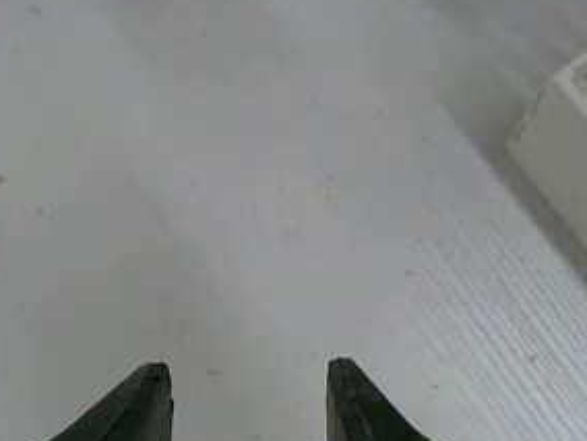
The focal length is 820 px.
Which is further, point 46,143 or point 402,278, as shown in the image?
point 46,143

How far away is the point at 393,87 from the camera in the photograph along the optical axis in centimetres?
35.0

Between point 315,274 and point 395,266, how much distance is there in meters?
0.033

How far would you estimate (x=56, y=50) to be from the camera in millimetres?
369

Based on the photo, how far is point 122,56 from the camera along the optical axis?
36.5 centimetres

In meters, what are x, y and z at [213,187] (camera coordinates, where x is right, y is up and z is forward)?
(-0.034, 0.014, 0.351)

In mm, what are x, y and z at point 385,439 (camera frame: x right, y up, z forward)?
(12, -27, 101)

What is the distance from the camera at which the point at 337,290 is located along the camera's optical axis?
13.34 inches

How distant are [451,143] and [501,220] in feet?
0.124

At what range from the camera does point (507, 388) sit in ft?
1.068

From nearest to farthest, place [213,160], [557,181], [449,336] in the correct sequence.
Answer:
1. [557,181]
2. [449,336]
3. [213,160]

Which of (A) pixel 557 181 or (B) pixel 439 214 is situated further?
(B) pixel 439 214

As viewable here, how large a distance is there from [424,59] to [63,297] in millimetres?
185

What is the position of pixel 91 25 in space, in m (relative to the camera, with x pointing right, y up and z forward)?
(-0.090, 0.087, 0.369)

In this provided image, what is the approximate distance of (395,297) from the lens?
1.102 feet

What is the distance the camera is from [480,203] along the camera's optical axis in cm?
33.9

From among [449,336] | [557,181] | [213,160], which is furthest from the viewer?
[213,160]

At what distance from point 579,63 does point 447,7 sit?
0.110m

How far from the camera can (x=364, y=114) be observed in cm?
35.0

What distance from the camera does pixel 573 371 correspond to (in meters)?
0.324

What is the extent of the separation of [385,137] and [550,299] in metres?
0.094

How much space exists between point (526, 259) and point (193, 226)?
0.455 feet
